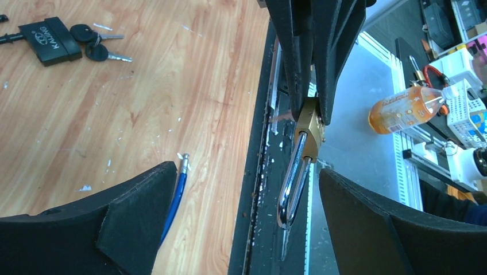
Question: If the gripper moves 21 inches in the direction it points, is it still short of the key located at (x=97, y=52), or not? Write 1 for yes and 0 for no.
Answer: 0

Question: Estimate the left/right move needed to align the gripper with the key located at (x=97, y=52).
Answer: 9.0 inches left, roughly.

